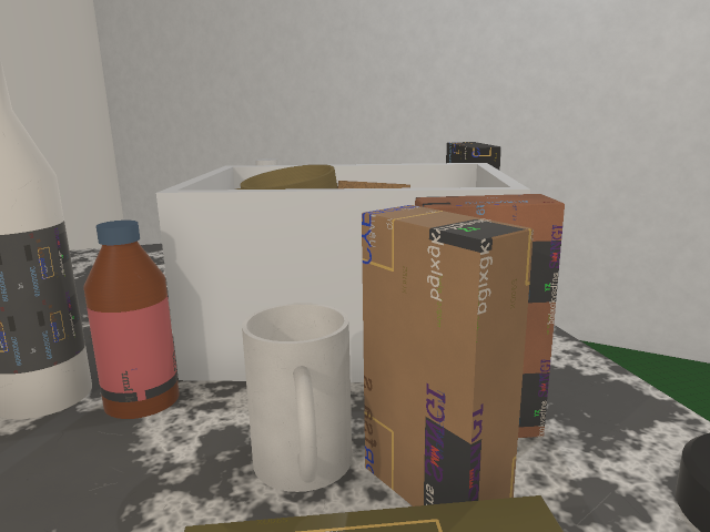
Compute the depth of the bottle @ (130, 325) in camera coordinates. roughly 418 millimetres
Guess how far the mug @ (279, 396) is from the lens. roughly 334 millimetres
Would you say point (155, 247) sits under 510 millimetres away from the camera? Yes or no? no
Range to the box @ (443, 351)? roughly 288 millimetres
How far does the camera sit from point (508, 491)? roughly 316 millimetres
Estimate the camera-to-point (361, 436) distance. roughly 410 millimetres
